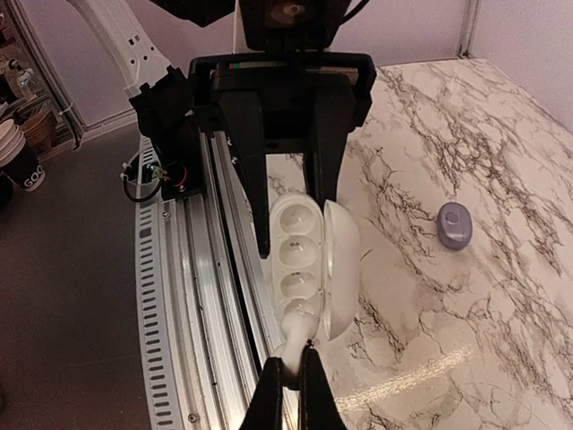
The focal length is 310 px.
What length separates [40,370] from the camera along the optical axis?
297 mm

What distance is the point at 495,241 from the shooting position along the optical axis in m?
0.343

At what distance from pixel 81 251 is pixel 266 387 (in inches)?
17.73

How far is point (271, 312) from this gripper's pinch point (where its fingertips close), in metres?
0.245

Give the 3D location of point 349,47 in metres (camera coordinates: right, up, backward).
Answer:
(0.168, 0.395, -0.654)

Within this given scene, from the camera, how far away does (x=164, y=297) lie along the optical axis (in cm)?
35.1

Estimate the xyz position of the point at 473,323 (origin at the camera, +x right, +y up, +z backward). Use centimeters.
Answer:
(22.1, -12.6, -28.9)

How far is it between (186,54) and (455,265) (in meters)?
0.596

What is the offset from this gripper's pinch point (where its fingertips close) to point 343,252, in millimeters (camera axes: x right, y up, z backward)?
(24, 36, -28)

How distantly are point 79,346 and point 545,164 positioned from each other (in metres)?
0.791

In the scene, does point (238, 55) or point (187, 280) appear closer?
point (238, 55)

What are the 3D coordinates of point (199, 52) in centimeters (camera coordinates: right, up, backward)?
(-16.2, 32.4, -55.5)

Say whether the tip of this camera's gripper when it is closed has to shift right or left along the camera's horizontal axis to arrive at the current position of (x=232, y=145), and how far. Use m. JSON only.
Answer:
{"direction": "left", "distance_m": 0.023}

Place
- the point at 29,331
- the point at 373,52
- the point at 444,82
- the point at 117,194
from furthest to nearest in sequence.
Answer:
the point at 373,52 → the point at 444,82 → the point at 117,194 → the point at 29,331

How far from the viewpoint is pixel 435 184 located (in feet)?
1.341

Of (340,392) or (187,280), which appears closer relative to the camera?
(340,392)

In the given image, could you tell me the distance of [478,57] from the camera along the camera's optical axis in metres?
0.666

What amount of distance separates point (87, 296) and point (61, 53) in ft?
1.569

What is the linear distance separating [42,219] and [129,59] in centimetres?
34.8

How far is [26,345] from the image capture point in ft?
1.043

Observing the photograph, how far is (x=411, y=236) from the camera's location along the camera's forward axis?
0.365 metres

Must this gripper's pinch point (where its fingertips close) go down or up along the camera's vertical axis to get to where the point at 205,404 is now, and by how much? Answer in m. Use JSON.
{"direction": "down", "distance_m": 0.148}

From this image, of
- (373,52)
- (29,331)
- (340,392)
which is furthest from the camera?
(373,52)

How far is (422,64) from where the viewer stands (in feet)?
2.011

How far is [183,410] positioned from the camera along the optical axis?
270 millimetres

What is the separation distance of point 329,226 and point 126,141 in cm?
54.7

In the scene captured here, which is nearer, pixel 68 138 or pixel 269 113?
pixel 269 113
